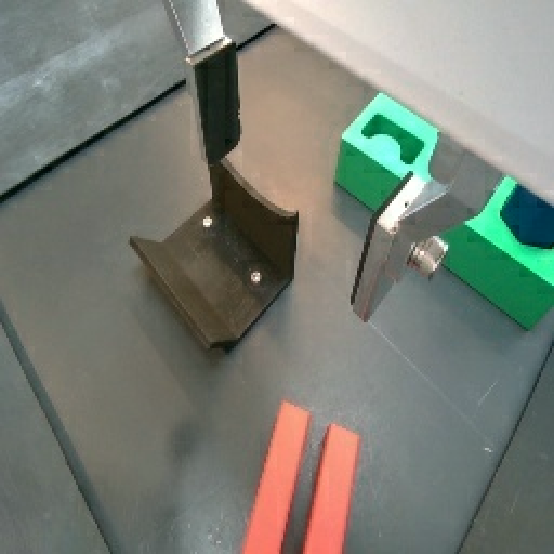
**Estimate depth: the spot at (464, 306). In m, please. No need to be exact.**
Close to 0.33m.

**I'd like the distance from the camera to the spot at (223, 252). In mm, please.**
Around 349mm.

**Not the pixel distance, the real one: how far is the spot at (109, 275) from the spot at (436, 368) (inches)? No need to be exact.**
The distance is about 13in.

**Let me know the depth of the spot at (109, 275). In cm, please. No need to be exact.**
34cm, roughly.

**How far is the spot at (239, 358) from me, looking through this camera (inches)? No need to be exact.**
The spot at (239, 358) sits about 12in away.

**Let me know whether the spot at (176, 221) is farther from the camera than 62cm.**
No.

